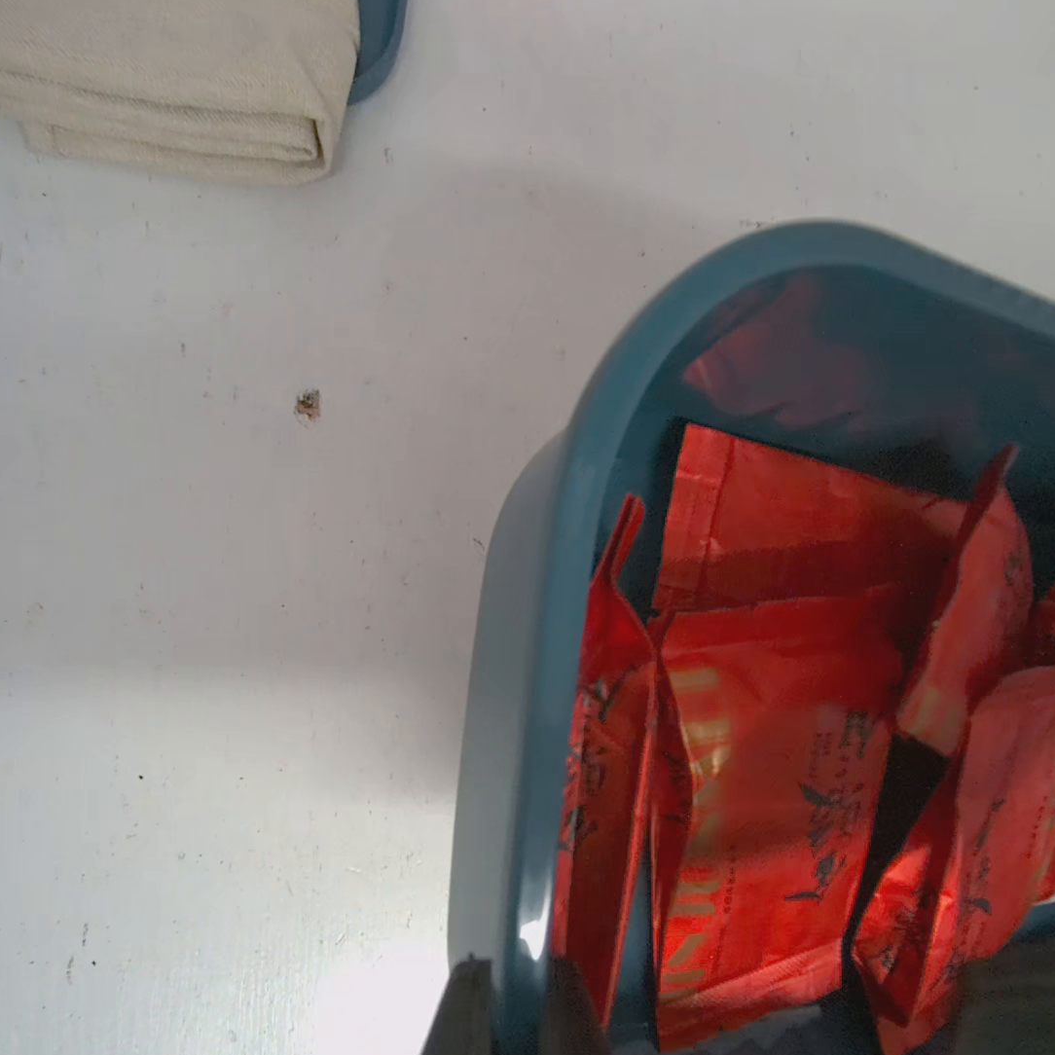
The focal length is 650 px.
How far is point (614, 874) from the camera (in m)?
0.14
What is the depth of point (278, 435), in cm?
24.3
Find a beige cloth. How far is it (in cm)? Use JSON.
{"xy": [170, 74], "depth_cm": 21.4}
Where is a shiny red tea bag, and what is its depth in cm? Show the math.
Position in the image: (781, 671)
Opposite edges: (768, 1013), (784, 600)
Span in pixels = sqrt((784 - 768)**2 + (1013 - 600)**2) = 413 px
Physical span ~ 9.8 cm
Depth = focal length * physical span / span in pixels = 650 * 9.8 / 413 = 15.4 cm
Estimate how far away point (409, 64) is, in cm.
26.2
